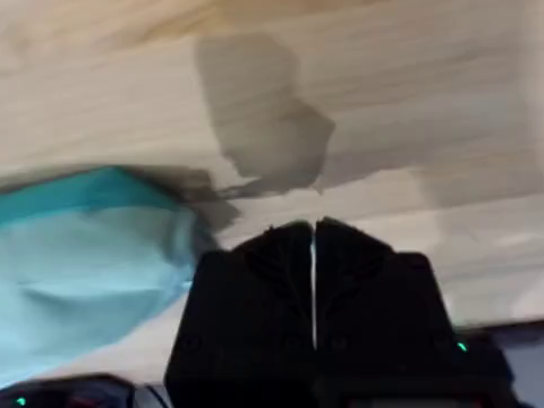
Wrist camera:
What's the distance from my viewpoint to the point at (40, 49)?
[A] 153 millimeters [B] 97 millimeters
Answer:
A
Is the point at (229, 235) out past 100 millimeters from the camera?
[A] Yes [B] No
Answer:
A
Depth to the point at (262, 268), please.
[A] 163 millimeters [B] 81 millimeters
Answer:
A
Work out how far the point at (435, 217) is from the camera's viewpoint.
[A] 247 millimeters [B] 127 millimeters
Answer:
A
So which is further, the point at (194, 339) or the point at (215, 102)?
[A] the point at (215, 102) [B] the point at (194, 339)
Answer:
A
